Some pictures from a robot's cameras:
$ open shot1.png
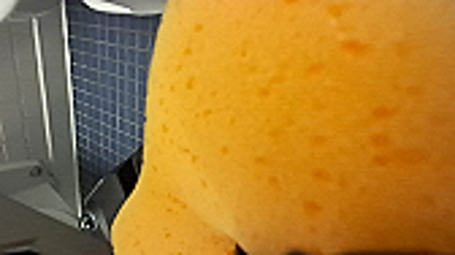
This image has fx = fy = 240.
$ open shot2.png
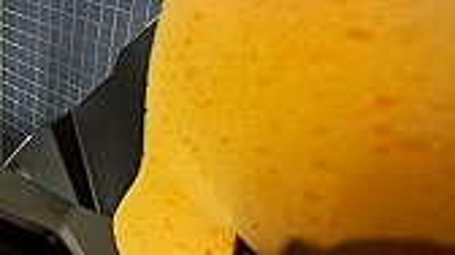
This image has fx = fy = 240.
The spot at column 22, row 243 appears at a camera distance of 23.3 cm.
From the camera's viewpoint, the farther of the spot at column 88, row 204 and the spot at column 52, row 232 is the spot at column 88, row 204.
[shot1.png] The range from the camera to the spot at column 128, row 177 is 50.0 cm.
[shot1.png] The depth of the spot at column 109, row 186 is 50.1 cm.
